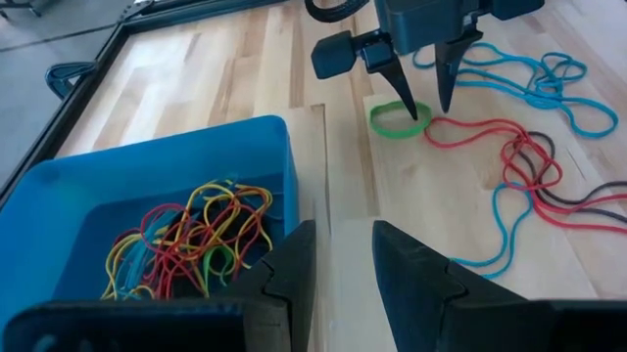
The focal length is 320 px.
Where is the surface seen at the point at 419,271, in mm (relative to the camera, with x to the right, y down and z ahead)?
(23, 20, 69)

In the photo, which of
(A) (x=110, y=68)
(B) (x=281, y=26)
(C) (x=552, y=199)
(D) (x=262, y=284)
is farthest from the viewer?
(A) (x=110, y=68)

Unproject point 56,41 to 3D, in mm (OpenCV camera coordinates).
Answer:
(-2275, -1206, 2747)

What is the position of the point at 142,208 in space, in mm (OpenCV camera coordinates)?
(-180, 31, 326)

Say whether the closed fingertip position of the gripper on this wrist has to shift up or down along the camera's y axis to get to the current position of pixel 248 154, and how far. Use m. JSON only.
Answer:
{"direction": "up", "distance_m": 0.043}

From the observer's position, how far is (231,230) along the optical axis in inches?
10.40

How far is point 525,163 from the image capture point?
27.1cm

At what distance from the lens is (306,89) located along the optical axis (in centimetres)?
39.0

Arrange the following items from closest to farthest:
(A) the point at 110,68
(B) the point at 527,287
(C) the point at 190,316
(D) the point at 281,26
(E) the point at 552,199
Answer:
(C) the point at 190,316 < (B) the point at 527,287 < (E) the point at 552,199 < (D) the point at 281,26 < (A) the point at 110,68

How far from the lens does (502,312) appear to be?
0.04 m

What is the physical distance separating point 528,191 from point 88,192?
0.42 m

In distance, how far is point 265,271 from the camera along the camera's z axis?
0.224 feet

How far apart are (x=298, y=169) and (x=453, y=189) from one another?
14.5cm

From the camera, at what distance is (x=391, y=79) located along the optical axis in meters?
0.29

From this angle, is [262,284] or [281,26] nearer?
[262,284]

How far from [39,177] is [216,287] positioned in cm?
21.1

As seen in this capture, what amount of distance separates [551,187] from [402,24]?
0.18m

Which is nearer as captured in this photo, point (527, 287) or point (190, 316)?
point (190, 316)

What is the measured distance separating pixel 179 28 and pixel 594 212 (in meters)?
0.63

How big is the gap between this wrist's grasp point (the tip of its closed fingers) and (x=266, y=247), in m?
0.17

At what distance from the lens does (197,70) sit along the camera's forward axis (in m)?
0.47

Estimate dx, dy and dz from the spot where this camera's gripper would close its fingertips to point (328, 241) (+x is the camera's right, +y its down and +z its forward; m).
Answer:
(0.000, 0.033, 0.157)

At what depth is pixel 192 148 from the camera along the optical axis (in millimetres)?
294

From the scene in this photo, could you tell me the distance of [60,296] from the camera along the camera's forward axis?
0.936ft

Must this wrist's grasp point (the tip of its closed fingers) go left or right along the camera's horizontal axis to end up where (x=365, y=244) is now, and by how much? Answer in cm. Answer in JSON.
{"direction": "right", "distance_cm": 3.0}

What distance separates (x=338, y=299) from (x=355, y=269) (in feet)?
0.09

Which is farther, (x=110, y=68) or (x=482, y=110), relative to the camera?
(x=110, y=68)
